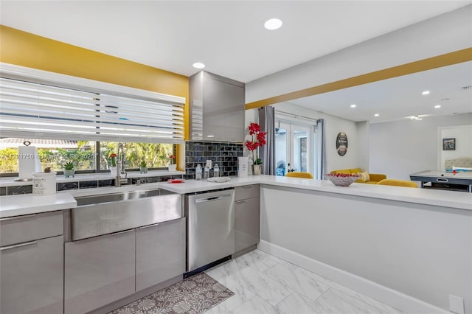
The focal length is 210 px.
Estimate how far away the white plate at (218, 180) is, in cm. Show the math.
Edges: (207, 180), (230, 179)
Real size: about 29.8 cm
Size in pixels = sqrt((230 - 207)^2 + (180 - 179)^2) = 23 px
Distance from the camera = focal length * real size / size in pixels = 210 * 29.8 / 23 = 272.1 cm
